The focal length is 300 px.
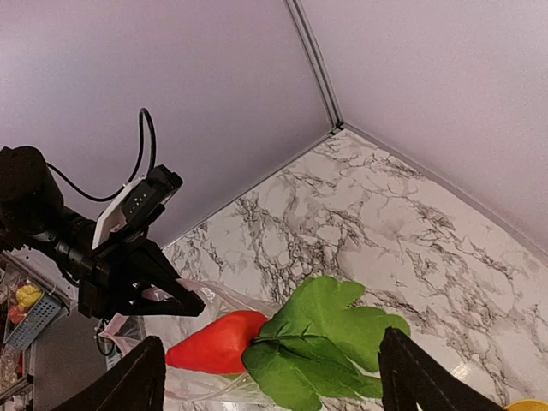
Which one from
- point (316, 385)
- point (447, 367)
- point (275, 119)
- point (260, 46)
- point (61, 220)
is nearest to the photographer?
point (316, 385)

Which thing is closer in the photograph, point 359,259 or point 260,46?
point 359,259

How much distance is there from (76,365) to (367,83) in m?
1.02

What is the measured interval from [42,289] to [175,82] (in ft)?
2.42

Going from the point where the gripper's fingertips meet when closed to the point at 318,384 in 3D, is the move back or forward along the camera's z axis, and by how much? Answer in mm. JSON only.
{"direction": "forward", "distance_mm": 34}

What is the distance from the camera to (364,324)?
0.396 ft

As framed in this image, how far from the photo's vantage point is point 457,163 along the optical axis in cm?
49.1

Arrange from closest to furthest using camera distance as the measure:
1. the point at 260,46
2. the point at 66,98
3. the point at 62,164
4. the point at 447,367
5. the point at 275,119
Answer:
1. the point at 447,367
2. the point at 66,98
3. the point at 62,164
4. the point at 260,46
5. the point at 275,119

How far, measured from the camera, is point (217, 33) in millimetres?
614

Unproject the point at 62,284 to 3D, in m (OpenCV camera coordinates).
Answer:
(-0.624, 0.250, 0.730)

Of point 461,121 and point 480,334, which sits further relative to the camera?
point 461,121

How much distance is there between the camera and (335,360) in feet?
0.41

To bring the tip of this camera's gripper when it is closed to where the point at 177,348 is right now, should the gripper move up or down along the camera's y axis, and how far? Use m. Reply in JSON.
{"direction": "down", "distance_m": 0.062}

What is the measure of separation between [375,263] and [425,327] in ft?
0.49

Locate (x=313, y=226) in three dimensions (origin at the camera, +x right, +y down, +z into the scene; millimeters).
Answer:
(98, 49, 608)

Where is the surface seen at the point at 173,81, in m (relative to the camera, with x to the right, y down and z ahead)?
(-0.219, -0.284, 0.629)

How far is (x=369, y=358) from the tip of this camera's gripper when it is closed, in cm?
4.8

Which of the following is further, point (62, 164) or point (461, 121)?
point (62, 164)

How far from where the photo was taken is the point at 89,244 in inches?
9.24

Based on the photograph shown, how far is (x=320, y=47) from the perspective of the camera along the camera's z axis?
2.293 feet

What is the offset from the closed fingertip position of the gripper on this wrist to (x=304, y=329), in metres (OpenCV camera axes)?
(0.018, 0.013, 0.048)

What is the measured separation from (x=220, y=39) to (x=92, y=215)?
549 mm

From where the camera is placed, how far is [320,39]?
0.67 meters

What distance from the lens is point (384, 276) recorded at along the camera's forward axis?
0.47 metres

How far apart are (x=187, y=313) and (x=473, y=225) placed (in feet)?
1.62

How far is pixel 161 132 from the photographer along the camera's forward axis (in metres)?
0.68

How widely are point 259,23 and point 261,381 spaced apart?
0.74m
